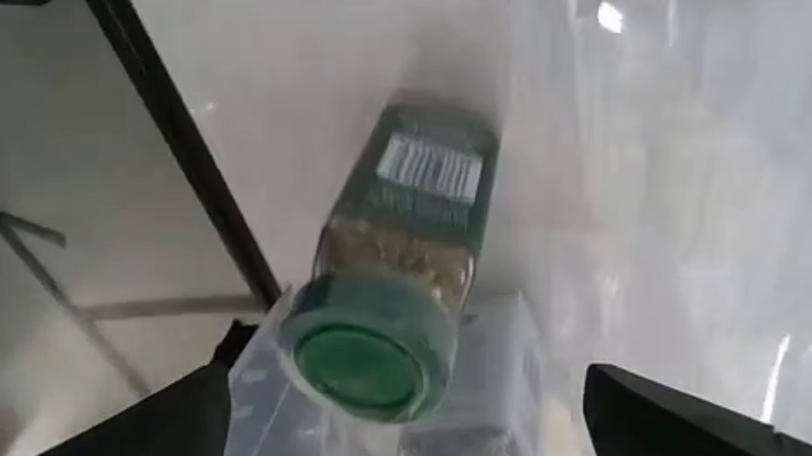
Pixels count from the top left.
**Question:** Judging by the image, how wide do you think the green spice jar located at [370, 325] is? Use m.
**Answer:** 0.042 m

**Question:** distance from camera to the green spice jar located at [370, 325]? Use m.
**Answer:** 0.135 m

